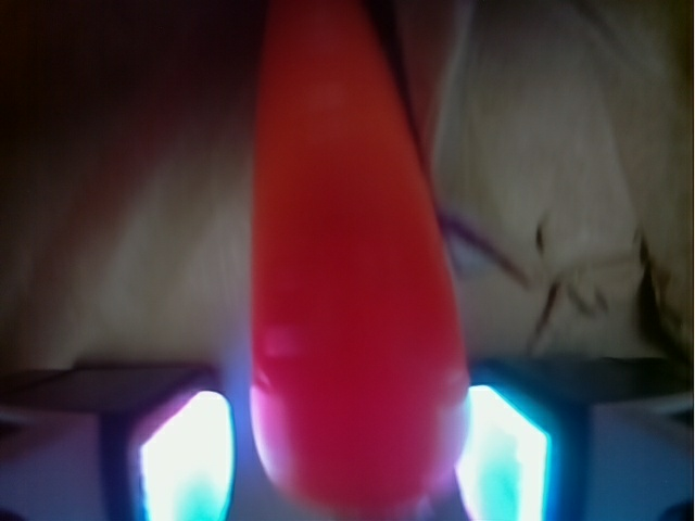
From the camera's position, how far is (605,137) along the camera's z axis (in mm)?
74

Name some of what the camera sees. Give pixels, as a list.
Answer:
- carrot [348, 272]

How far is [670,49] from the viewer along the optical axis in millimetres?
67
